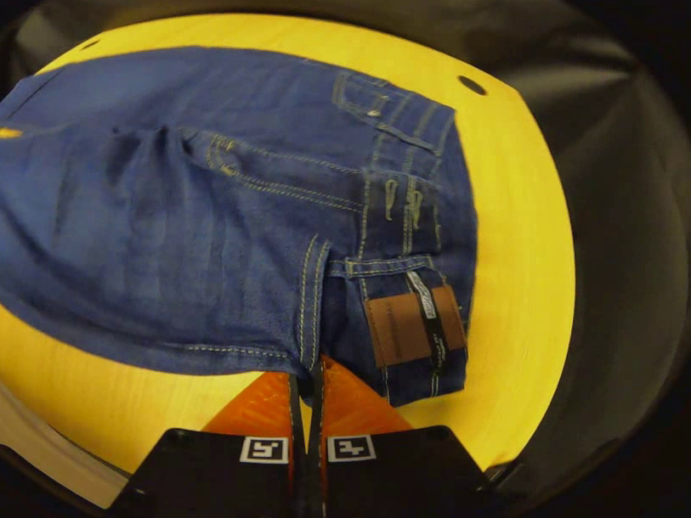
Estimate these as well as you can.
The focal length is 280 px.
Question: What's the distance to the spot at <140, 381> from the camera position (mm)?
Answer: 122 millimeters

Question: What's the distance to the spot at <523, 191> from the camera position (mm)?
Answer: 286 millimeters

Question: What's the distance to the spot at <243, 81> from the camera position (mm)?
Answer: 218 millimeters

